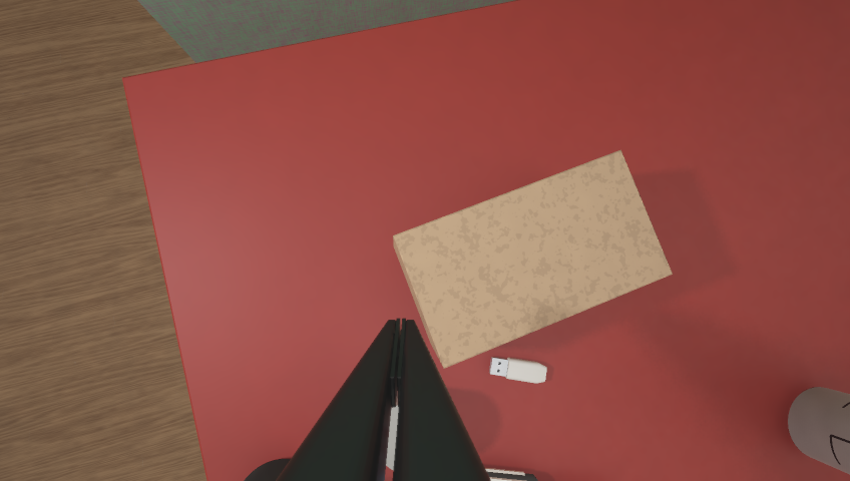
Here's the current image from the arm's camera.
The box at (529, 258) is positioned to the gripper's right.
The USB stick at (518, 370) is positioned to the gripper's right.
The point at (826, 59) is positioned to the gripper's right.
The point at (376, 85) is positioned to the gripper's left.
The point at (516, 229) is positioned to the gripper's right.
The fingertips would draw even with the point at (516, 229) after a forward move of 8cm.
